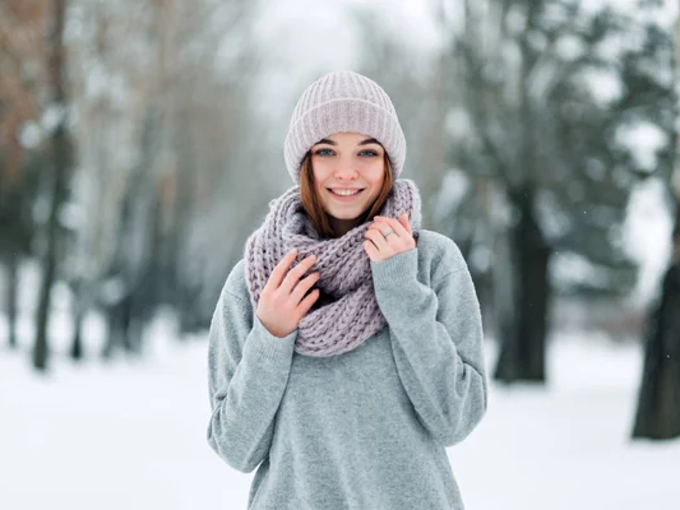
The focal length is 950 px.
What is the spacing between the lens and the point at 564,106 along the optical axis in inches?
588

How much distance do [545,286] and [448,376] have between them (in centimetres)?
1495

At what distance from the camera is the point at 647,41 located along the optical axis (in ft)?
43.3

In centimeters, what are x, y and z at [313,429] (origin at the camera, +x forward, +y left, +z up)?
(201, 6, -37)

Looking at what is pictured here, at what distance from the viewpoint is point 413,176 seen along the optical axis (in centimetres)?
2310

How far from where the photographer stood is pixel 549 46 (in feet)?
49.2

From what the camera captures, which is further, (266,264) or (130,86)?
(130,86)

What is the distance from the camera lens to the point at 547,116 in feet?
48.9

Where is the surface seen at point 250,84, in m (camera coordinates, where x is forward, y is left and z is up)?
(27.32, 2.58, 4.91)

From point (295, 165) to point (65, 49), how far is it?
42.8 ft

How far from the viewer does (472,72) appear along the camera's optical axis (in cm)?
1472

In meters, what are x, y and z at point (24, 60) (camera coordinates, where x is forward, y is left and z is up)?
(15.51, 5.17, 3.20)

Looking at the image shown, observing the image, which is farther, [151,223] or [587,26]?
[151,223]

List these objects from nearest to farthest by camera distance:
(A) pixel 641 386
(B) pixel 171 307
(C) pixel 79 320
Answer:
(A) pixel 641 386
(C) pixel 79 320
(B) pixel 171 307

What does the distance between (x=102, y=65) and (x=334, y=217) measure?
15271mm

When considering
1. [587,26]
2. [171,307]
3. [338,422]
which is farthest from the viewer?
[171,307]

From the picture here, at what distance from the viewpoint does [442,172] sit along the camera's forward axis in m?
18.6

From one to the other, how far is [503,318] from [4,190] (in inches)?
451

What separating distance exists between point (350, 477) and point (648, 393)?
7036mm

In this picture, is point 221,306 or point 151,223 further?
point 151,223

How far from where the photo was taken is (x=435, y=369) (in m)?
1.93

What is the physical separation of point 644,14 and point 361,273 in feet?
40.5

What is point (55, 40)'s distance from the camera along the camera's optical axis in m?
13.9
